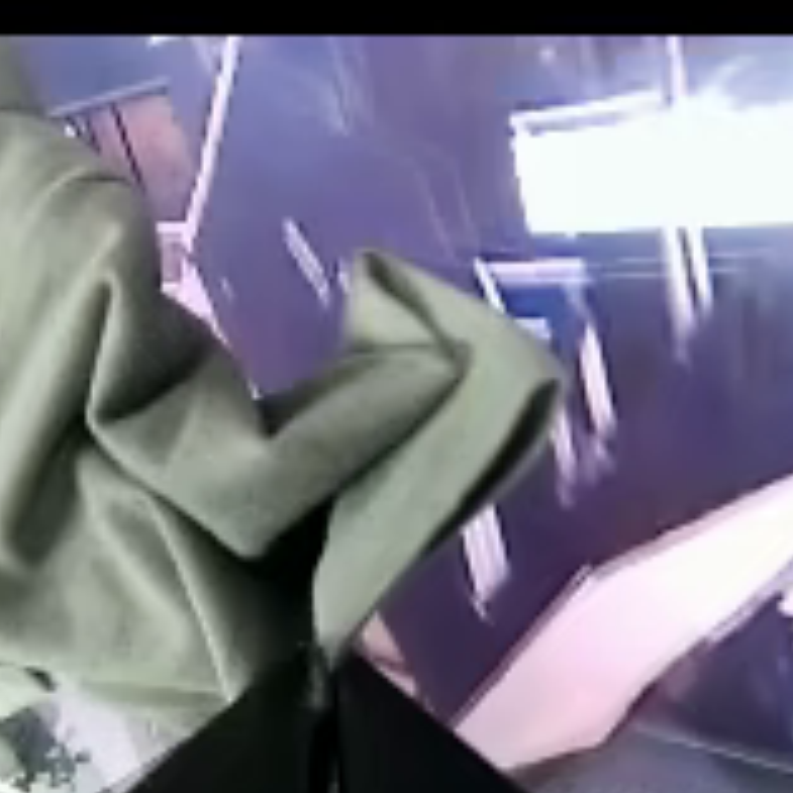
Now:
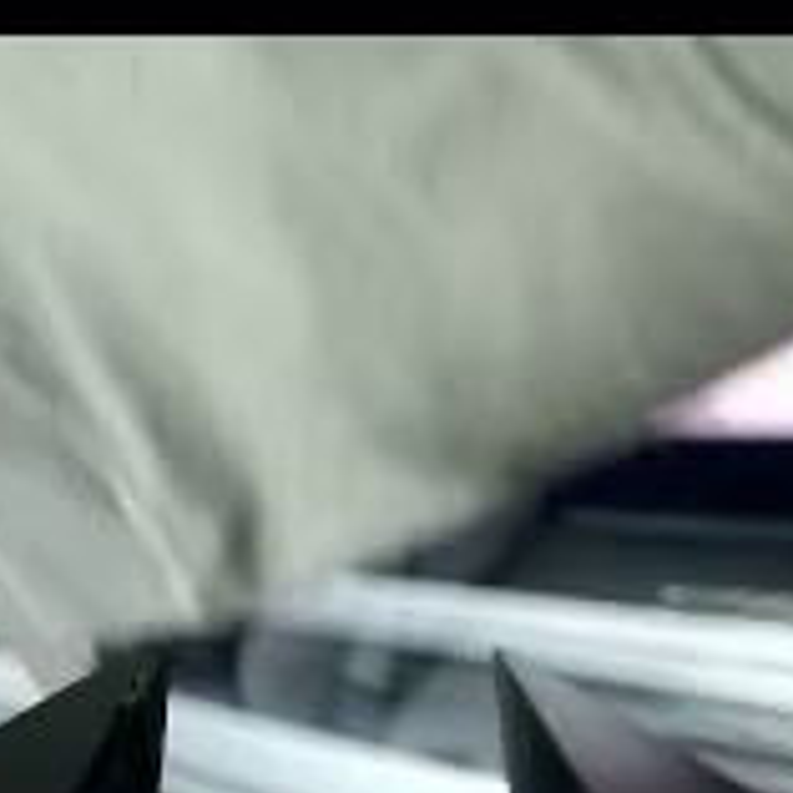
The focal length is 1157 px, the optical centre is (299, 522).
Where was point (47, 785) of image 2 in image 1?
on the gripper
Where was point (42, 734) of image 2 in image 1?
on the gripper
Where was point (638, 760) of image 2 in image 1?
on the gripper
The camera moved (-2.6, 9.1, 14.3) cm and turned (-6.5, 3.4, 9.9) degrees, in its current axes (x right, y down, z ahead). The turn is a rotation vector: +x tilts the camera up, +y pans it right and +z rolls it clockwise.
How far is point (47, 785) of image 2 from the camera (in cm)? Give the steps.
Match in image 1: it moves with the camera, so can't triangulate
Estimated depth ≈ 15.9 cm
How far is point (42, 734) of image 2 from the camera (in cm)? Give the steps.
Match in image 1: it moves with the camera, so can't triangulate
Estimated depth ≈ 16.2 cm
